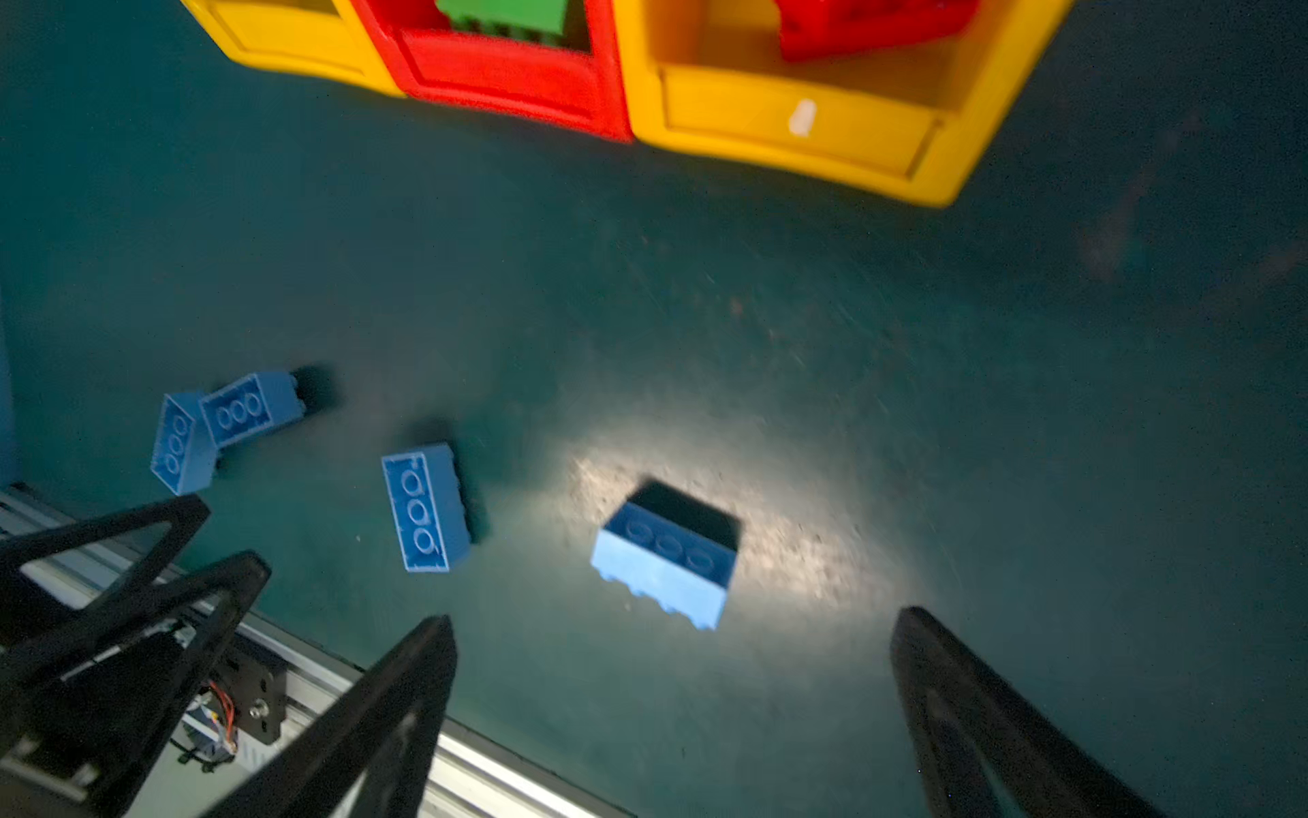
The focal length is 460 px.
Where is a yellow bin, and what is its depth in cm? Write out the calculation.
Location: (888, 120)
Edge pixels: (627, 103), (1011, 103)
Size in pixels = 1011 - 627 = 384 px
True size ~ 12.0 cm
Distance from the camera = focal length * true size / size in pixels = 460 * 12.0 / 384 = 14.4 cm
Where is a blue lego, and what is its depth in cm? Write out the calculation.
Location: (670, 564)
Edge pixels: (598, 534), (726, 594)
Size in pixels = sqrt((726 - 598)**2 + (594 - 534)**2) = 141 px
True size ~ 6.2 cm
Distance from the camera = focal length * true size / size in pixels = 460 * 6.2 / 141 = 20.2 cm
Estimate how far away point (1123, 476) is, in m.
0.17
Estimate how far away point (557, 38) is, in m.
0.19
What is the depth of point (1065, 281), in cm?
17.2
